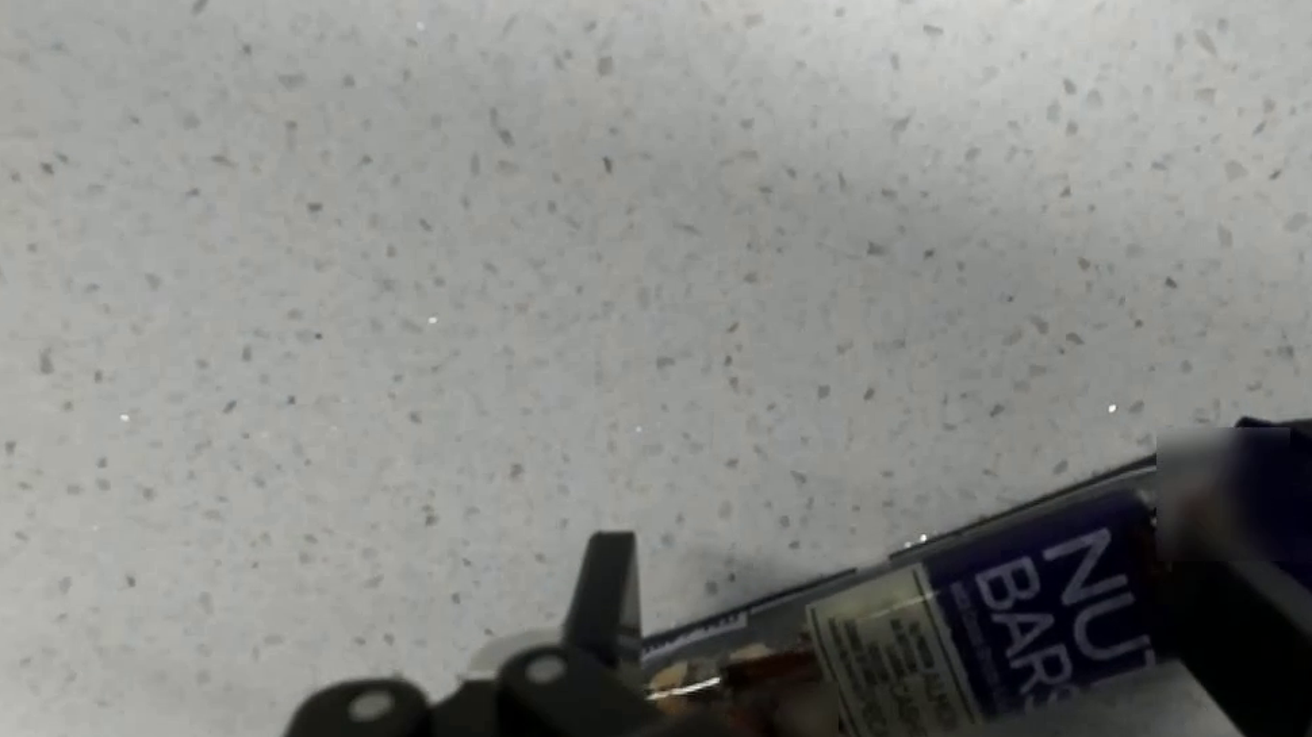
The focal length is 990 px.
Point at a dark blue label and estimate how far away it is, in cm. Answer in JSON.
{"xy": [1042, 590], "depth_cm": 17.4}
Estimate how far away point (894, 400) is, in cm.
18.6
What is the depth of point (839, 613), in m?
0.182
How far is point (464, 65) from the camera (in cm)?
17.7
